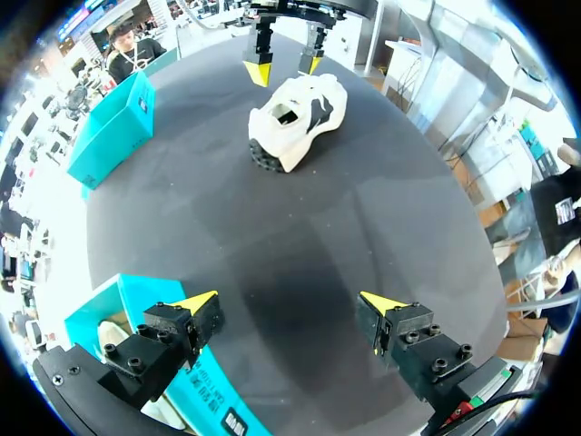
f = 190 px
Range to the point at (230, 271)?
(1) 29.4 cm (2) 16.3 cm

(1)

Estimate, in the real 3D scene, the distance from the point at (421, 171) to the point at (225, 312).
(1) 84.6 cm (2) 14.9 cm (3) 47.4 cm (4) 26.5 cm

(3)

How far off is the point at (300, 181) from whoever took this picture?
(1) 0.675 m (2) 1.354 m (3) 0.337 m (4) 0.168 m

(3)

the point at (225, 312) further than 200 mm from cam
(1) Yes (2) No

(1)

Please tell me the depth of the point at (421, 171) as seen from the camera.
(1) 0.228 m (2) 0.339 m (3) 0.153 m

(2)

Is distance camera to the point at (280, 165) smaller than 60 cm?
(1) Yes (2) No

(1)

